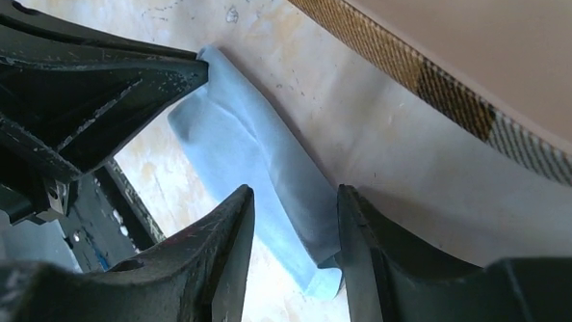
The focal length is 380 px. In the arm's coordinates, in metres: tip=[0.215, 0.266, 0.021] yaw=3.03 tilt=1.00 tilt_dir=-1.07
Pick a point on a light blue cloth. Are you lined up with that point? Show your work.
Light blue cloth: at (236, 142)
Spot straight below the gripper: (315, 187)
Gap right in the image ~ -0.056 m
Gap up in the image ~ 0.014 m
Image right, in the arm's axes = (cos(yaw), sin(yaw)) = (cos(3.03), sin(3.03)) = (-0.994, 0.111)
Image up, in the arm's axes = (-sin(yaw), cos(yaw)) = (-0.111, -0.994)
Move = gap right * image right + gap up * image up = -0.056 * (-0.994, 0.111) + 0.014 * (-0.111, -0.994) = (0.054, -0.020) m
New position = tip + move = (0.215, 0.266) + (0.054, -0.020) = (0.269, 0.246) m
Distance to move = sqrt(0.054**2 + (-0.020)**2) = 0.058 m
Lined up (within 0.02 m)? 0.058 >= 0.02, so no
